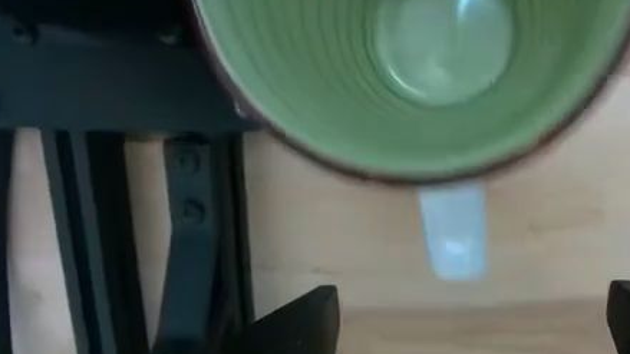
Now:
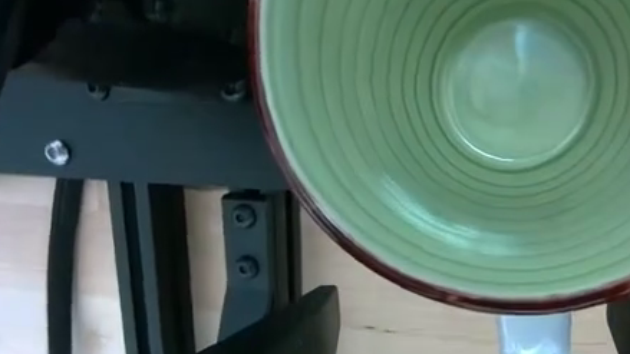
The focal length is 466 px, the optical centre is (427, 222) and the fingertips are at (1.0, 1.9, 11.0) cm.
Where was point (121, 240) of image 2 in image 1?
[58, 195]
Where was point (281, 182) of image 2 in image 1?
[230, 120]
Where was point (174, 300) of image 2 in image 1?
[118, 258]
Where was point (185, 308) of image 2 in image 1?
[130, 266]
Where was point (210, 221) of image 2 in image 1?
[152, 174]
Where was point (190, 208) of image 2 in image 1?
[130, 161]
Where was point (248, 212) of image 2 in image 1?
[191, 157]
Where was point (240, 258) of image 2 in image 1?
[185, 202]
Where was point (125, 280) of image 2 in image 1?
[66, 241]
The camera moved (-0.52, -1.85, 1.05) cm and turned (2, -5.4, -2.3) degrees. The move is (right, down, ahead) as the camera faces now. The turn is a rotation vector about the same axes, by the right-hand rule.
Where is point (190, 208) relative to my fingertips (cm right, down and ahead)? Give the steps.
Same point in image 1: (130, 161)
Lens distortion: small
Corrected for the turn = (130, 161) rotated by (-2, 5.4, 2.3) degrees = (192, 170)
Shift in y = 170 - 208 = -38 px
Pixels from centre = 170 - 222 = -52 px
Depth = (focal length × move down - pixels from centre × move ahead) / shift = (466 × (-1.85) - (-52) × 1.05) / (-38) = (-862.1 - (-54.6)) / (-38) = -807.5 / (-38) = 21.2 cm
Right of the camera = (x - centre x) × depth / focal length = (190 - 427) × 21.2 / 466 = -10.8 cm
Down from the camera = (y - centre y) × depth / focal length = (208 - 222) × 21.2 / 466 = -0.6 cm
Offset = (right, down, depth) - fingertips = (-10.8, -0.6, 21.2) - (1.0, 1.9, 11.0) = (-11.8, -2.5, 10.2) cm
Between the fingers? no
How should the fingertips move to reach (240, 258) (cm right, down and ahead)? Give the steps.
Same point in image 1: (185, 202)
Lens distortion: small
Corrected for the turn = (185, 202) rotated by (-2, 5.4, 2.3) degrees = (239, 210)
Shift in y = 210 - 258 = -48 px
Pixels from centre = 210 - 222 = -12 px
Depth = (focal length × move down - pixels from centre × move ahead) / shift = (466 × (-1.85) - (-12) × 1.05) / (-48) = (-862.1 - (-12.6)) / (-48) = -849.5 / (-48) = 17.7 cm
Right of the camera = (x - centre x) × depth / focal length = (240 - 427) × 17.7 / 466 = -7.1 cm
Down from the camera = (y - centre y) × depth / focal length = (258 - 222) × 17.7 / 466 = 1.4 cm
Offset = (right, down, depth) - fingertips = (-7.1, 1.4, 17.7) - (1.0, 1.9, 11.0) = (-8.1, -0.5, 6.7) cm
Between the fingers? no
